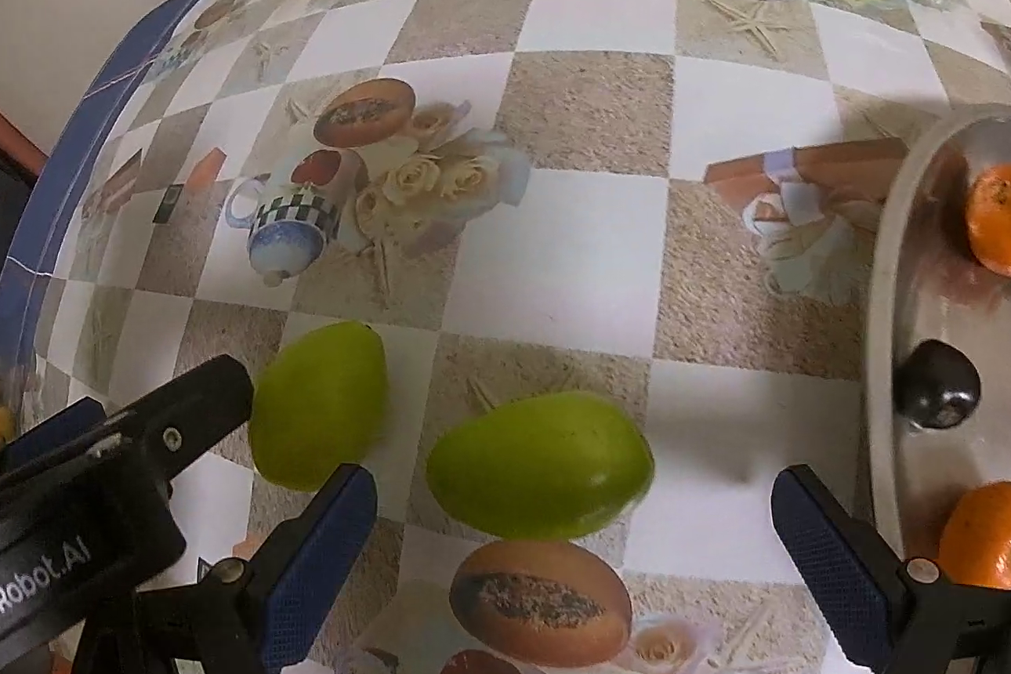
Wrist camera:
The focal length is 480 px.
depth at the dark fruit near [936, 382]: 105 millimeters
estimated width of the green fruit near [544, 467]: 33 millimeters
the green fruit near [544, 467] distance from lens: 101 millimeters
